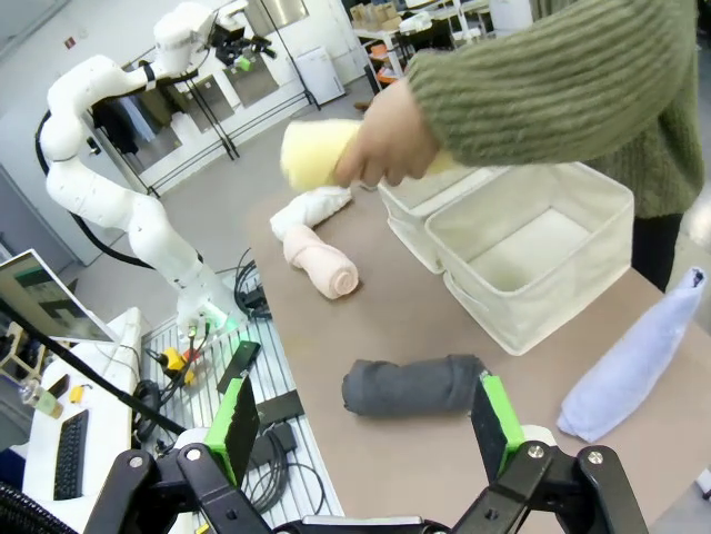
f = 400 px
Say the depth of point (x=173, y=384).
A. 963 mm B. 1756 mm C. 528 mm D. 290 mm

A. 963 mm

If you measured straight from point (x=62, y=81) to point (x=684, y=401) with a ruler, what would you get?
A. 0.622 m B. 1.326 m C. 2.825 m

B. 1.326 m

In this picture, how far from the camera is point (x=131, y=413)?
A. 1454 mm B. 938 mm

B. 938 mm

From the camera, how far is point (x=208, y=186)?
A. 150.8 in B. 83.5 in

A. 150.8 in

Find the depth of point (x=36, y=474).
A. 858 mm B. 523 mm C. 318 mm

A. 858 mm

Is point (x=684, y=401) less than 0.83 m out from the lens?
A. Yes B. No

A. Yes

